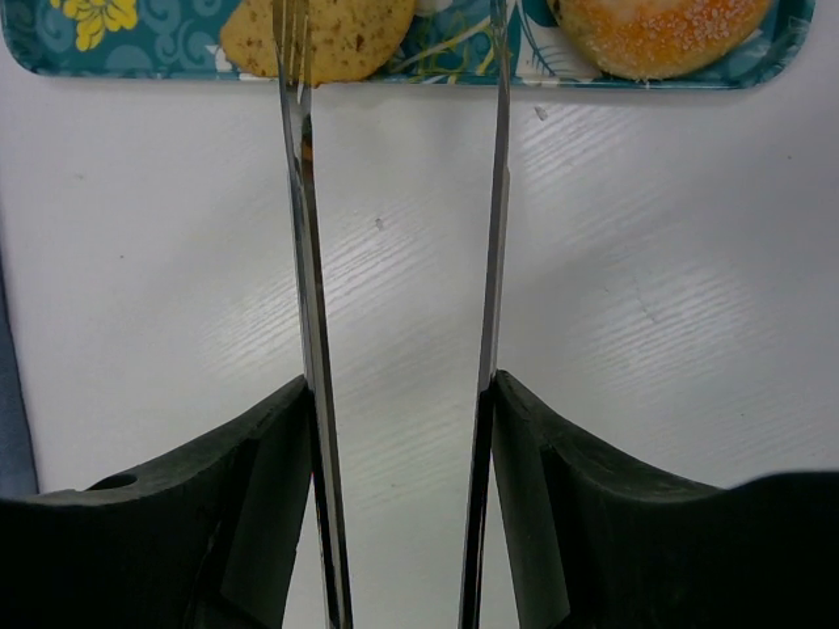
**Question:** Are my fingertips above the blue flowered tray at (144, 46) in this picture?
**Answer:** no

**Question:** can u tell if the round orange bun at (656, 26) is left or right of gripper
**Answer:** right

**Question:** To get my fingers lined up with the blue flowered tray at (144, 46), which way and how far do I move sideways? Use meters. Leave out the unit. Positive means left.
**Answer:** +0.136

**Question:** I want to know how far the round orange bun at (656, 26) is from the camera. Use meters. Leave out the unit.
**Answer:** 0.186

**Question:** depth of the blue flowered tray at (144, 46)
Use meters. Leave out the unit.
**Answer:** 0.262

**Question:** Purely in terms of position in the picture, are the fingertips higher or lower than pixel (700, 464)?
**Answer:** higher

